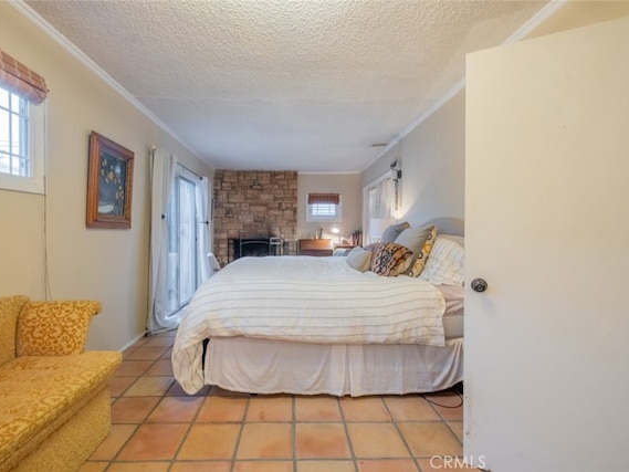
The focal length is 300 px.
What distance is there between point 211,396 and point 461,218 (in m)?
2.30

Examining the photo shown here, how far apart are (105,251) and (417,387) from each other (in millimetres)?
2589

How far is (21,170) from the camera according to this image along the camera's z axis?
1627mm

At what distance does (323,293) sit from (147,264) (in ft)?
7.08

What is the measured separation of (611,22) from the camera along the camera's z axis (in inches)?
45.6

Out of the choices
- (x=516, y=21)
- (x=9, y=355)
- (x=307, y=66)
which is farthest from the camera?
(x=307, y=66)

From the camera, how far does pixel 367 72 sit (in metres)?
2.27

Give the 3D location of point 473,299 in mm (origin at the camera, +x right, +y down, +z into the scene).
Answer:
(705, 281, 1353)

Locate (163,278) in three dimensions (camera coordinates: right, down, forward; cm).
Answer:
(-166, 46, 317)

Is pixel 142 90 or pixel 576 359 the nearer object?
pixel 576 359

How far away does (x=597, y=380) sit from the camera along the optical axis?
1.17 meters

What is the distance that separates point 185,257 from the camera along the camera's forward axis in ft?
14.4

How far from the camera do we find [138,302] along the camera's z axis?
2912 mm

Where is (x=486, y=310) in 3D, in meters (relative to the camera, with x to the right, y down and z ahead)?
(0.75, 0.32, 1.33)

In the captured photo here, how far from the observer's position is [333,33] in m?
1.81

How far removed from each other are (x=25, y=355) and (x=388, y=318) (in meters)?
1.96

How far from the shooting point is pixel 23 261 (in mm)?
1613

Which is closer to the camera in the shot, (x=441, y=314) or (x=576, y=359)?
(x=576, y=359)

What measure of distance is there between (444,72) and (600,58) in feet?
4.19

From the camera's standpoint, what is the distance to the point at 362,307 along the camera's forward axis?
1.87 metres

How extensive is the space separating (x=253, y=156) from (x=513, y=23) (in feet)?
12.5

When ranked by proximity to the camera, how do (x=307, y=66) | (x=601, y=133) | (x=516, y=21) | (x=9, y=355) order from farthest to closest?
(x=307, y=66) → (x=516, y=21) → (x=9, y=355) → (x=601, y=133)
